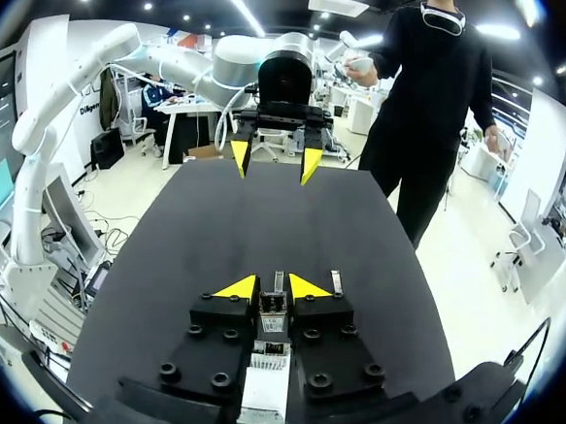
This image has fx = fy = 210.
| the point at x=165, y=122 distance to camera | 198.9 centimeters |
| depth at the point at x=275, y=280 | 34.9 centimeters |
| the point at x=350, y=113 camera depth | 355.6 centimeters |
| dist the point at x=350, y=113 to the point at x=275, y=280 | 404.7 centimeters |
| the point at x=291, y=136 or the point at x=402, y=210 in front | the point at x=402, y=210 |
